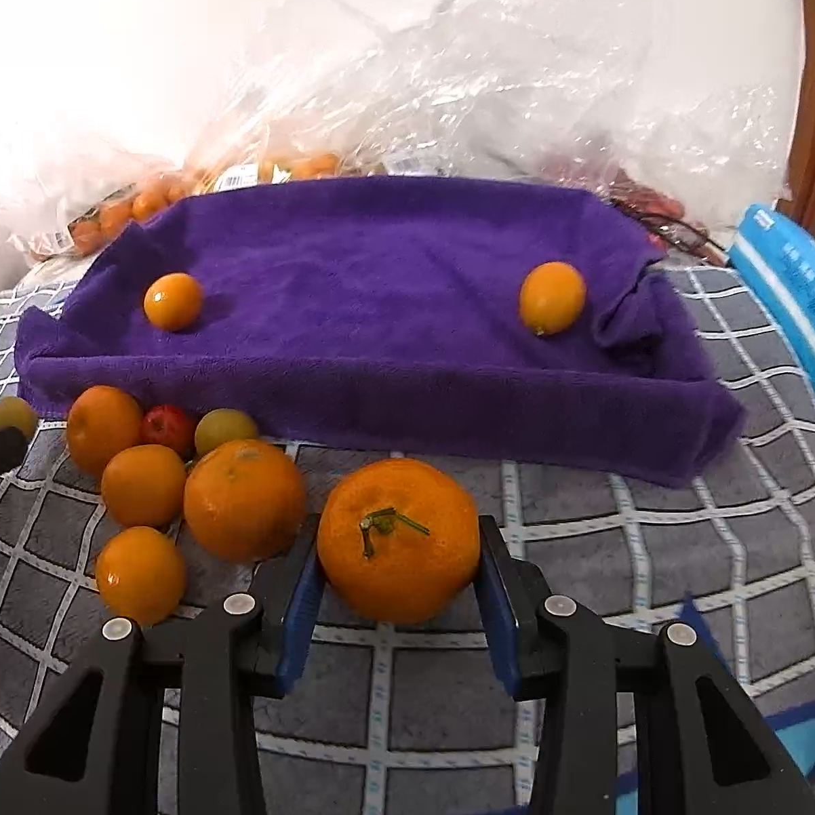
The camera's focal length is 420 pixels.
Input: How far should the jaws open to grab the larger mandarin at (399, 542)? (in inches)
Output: Approximately 1.6 inches.
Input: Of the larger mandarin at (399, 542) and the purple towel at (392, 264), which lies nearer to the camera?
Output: The larger mandarin, it seems.
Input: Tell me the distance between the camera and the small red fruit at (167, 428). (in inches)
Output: Close to 5.8 inches.
